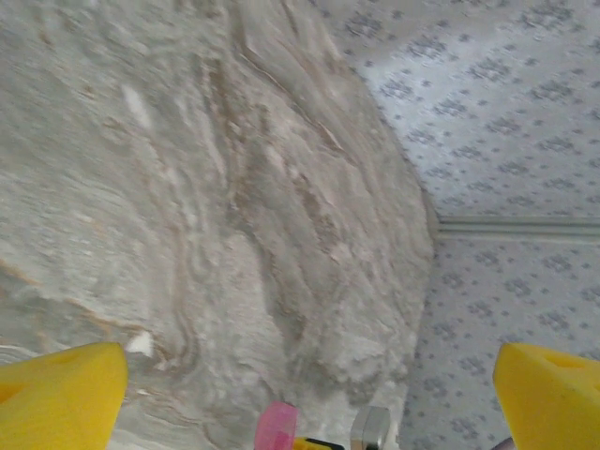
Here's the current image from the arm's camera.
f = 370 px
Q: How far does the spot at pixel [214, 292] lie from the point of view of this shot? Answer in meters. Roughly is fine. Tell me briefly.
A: The camera is separated from the spot at pixel [214, 292] by 0.33 meters.
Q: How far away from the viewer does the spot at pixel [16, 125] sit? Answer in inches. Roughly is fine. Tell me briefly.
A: The depth of the spot at pixel [16, 125] is 8 inches.
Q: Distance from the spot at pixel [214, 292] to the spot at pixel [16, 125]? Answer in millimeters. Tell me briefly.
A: The distance from the spot at pixel [16, 125] to the spot at pixel [214, 292] is 191 millimeters.
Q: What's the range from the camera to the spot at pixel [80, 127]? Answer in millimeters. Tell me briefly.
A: The spot at pixel [80, 127] appears at a camera distance of 242 millimeters.
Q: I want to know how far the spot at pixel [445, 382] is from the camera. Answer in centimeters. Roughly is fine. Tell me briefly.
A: In camera coordinates, the spot at pixel [445, 382] has a depth of 74 centimeters.
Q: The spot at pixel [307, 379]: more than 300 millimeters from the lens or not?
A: yes
